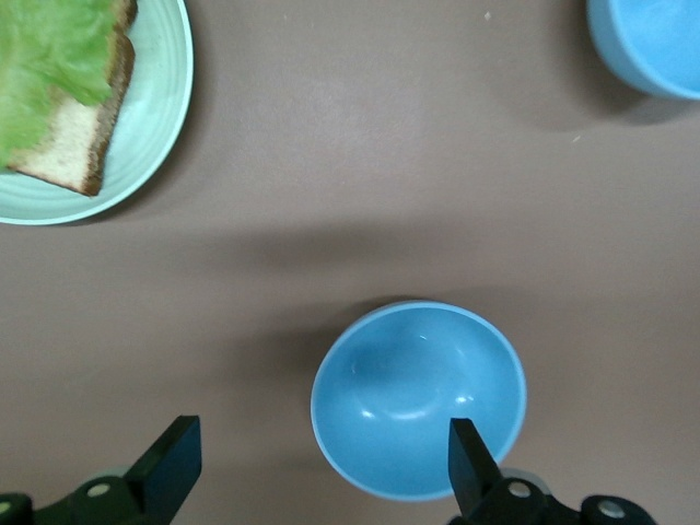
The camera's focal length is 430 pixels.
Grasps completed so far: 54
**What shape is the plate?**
The plate looks round.

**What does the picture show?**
Two black gripper fingers reach over a plain brownish-grey surface with two blue bowls and a pale green plate holding bread topped with lettuce.

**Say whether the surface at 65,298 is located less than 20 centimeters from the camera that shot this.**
No

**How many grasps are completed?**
54 grasps have been completed so far.

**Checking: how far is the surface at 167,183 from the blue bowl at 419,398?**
roughly 22.6 centimeters

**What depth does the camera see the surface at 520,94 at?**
The surface at 520,94 sits about 27.7 centimeters away.

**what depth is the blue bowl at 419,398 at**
I'd estimate 30.3 centimeters.

